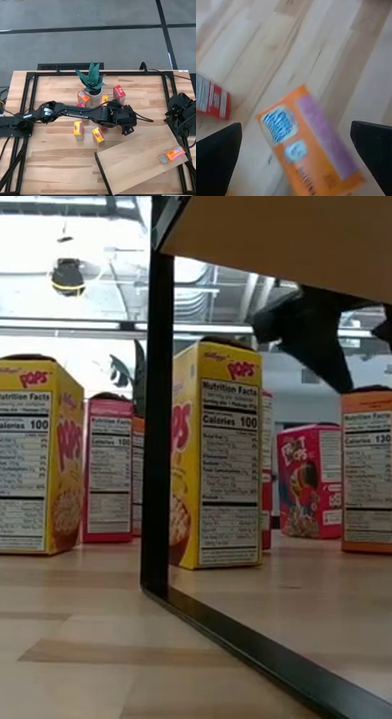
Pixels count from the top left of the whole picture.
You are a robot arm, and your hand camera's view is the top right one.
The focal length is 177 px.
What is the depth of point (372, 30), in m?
0.26
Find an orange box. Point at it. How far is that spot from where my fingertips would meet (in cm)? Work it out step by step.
Where the fingertips would meet: pixel (295, 130), depth ≈ 11.0 cm
Orange box: pixel (310, 147), depth ≈ 10.5 cm
Ahead = object depth - fingertip depth = 10.5 - 11.0 = -0.5 cm
Right of the fingertips ≈ 0.8 cm
Down from the fingertips ≈ 0.9 cm
Distance = √(ahead² + right² + down²) = √((-0.5)² + 0.8² + 0.9²) = 1.3 cm
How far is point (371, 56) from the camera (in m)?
0.24
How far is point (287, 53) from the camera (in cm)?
27.2
